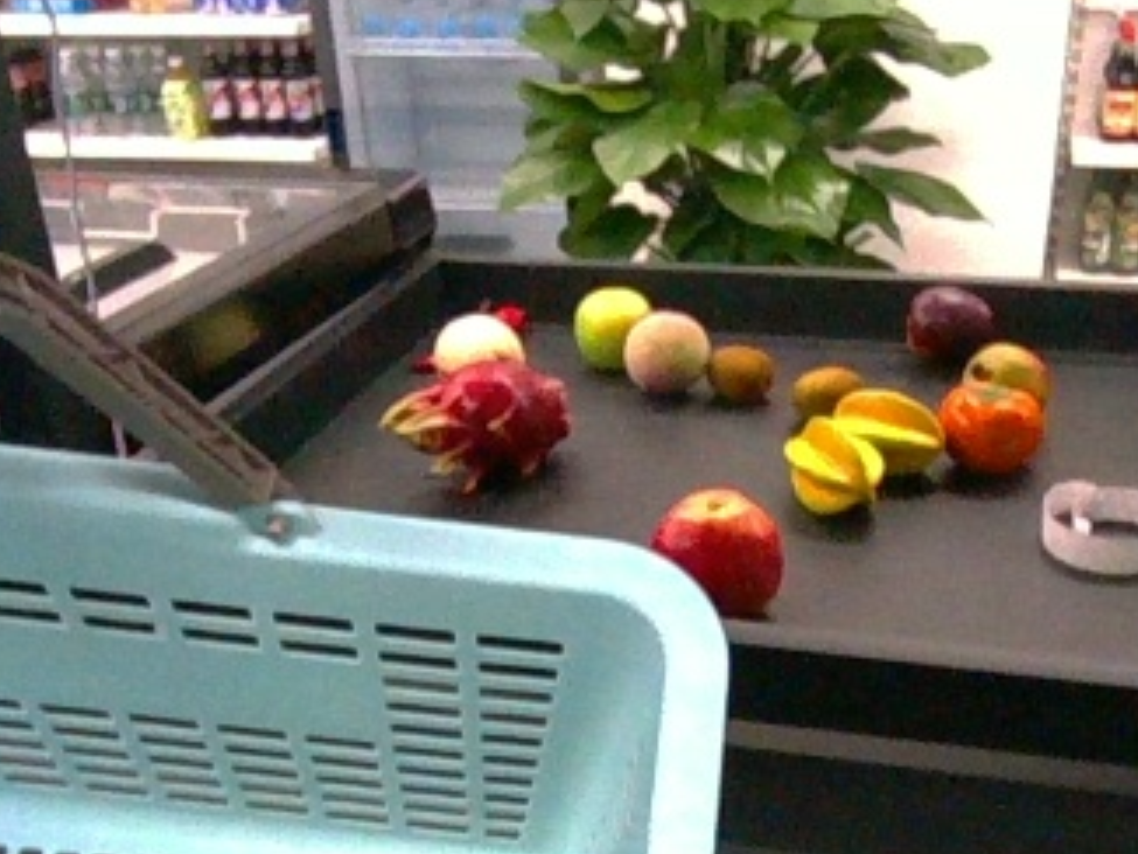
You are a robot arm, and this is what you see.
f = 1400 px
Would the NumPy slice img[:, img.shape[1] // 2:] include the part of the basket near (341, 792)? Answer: no
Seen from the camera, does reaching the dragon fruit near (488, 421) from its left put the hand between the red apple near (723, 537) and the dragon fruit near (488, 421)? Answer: no
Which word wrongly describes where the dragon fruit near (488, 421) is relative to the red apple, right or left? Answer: right
